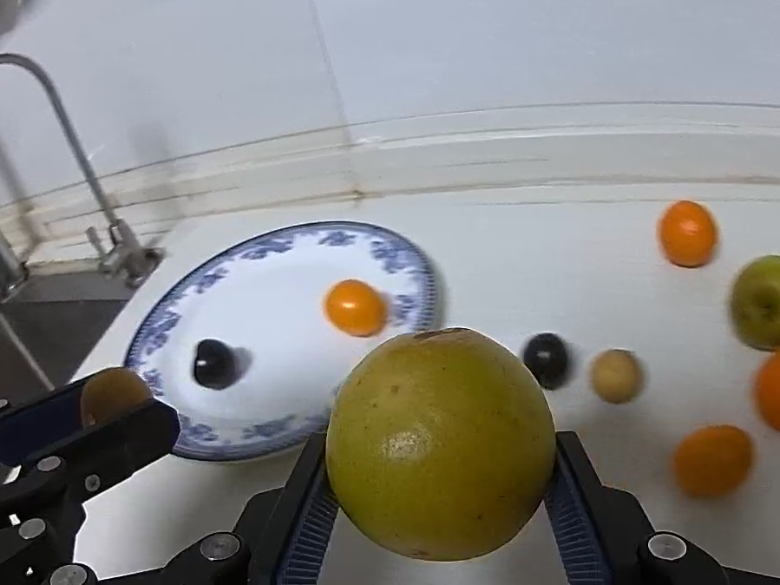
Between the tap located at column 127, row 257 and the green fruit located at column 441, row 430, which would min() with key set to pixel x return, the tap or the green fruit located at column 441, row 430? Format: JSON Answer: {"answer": "the tap"}
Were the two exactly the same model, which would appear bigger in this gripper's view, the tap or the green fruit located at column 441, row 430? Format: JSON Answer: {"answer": "the green fruit"}
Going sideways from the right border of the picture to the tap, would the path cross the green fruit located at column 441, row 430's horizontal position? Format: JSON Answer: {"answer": "yes"}
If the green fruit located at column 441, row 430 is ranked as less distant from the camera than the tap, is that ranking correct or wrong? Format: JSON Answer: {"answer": "correct"}
